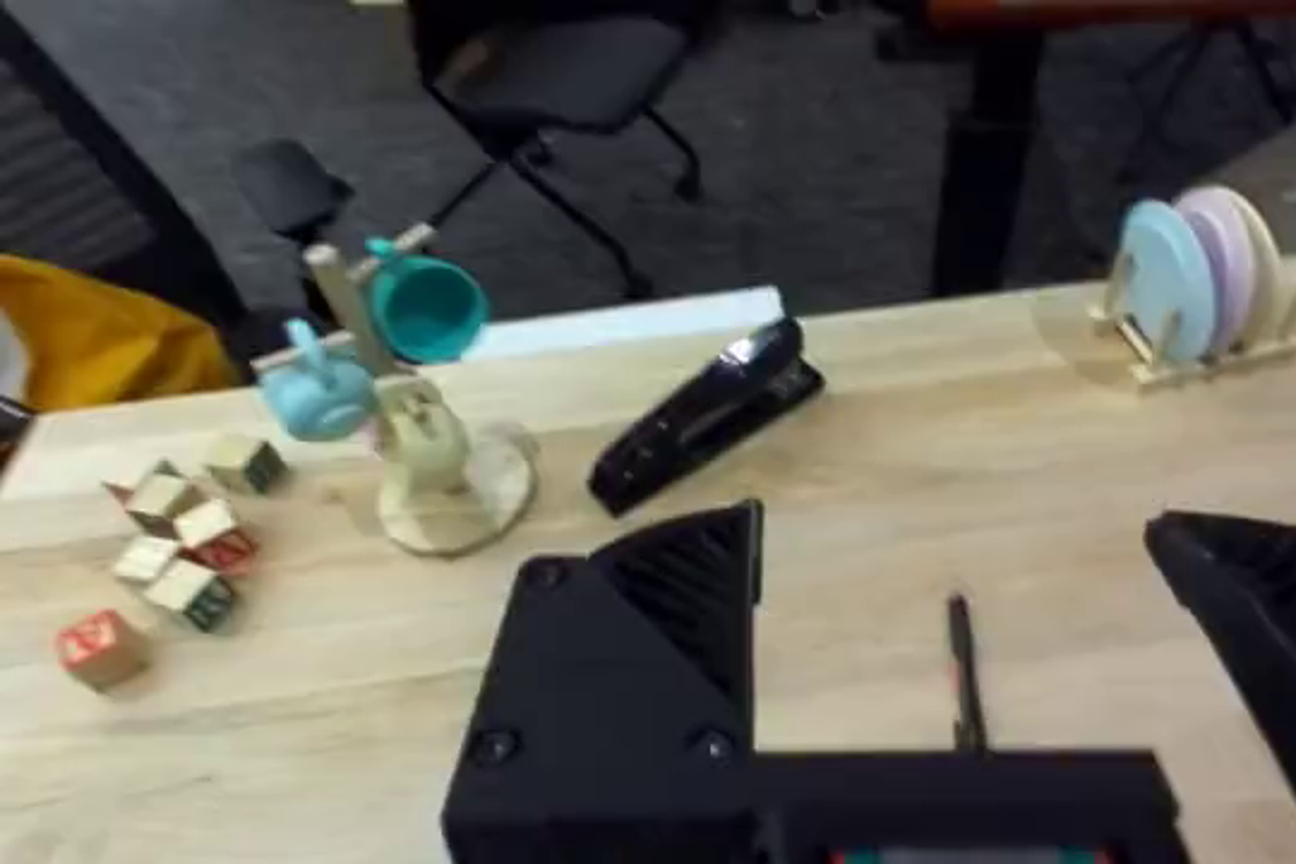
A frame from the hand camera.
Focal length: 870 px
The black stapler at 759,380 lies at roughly 597 mm from the camera.
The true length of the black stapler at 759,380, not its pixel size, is 172 mm.
